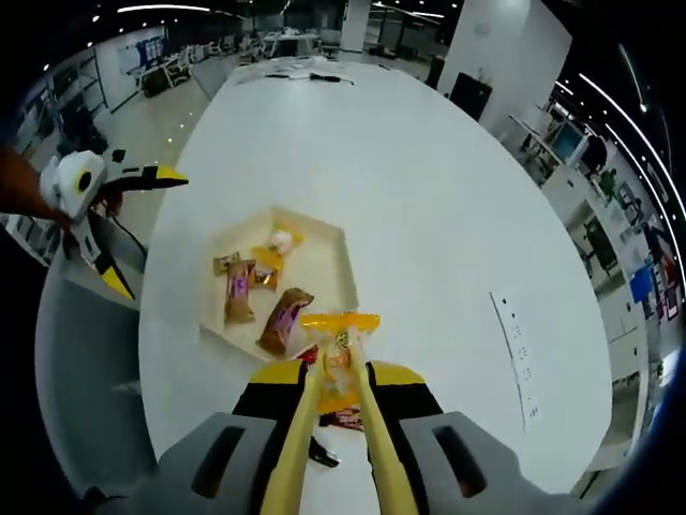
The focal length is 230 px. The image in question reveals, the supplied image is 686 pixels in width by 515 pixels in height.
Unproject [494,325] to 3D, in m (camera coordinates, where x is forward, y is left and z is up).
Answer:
(0.303, -0.261, -0.106)

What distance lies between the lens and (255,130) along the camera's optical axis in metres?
0.488

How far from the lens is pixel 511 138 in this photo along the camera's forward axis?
1780 millimetres

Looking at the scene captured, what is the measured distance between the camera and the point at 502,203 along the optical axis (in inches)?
18.59

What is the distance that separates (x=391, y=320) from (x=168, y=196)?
0.473 meters

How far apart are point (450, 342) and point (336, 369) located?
23.7 cm

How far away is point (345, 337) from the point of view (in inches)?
5.38

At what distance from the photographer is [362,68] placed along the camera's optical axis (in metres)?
1.035

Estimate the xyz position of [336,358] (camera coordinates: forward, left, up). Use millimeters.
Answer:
(124, 2, -57)

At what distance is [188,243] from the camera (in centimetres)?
31.0

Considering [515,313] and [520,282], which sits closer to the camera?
[515,313]

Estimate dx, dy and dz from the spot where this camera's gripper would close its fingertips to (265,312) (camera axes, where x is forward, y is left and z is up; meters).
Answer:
(0.144, 0.104, -0.009)

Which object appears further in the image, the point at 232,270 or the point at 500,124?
the point at 500,124

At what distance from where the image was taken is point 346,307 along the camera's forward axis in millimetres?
277

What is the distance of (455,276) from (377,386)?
0.317m

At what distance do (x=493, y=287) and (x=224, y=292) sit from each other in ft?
1.438

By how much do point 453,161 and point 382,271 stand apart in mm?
438

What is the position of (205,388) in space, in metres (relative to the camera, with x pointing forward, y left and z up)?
(0.215, 0.167, -0.159)

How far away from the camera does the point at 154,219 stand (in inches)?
12.76

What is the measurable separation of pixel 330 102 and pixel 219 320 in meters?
0.724

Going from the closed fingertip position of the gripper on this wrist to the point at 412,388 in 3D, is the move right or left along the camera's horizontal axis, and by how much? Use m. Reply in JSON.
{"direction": "right", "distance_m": 0.017}

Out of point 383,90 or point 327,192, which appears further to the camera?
point 383,90

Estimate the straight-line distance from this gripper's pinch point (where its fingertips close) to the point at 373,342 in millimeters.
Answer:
158

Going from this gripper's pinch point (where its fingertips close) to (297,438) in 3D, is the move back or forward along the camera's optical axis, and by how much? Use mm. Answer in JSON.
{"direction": "back", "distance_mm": 77}

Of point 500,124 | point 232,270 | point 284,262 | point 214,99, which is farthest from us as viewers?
point 500,124

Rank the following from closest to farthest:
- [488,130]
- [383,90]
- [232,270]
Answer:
[232,270] < [383,90] < [488,130]

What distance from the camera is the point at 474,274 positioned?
1.139 ft
